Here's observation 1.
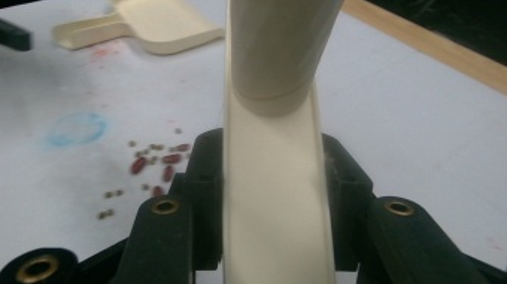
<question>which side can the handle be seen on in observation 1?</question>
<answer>Left</answer>
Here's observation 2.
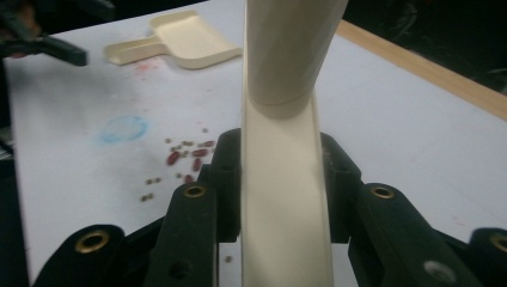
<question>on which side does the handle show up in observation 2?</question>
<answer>Left</answer>
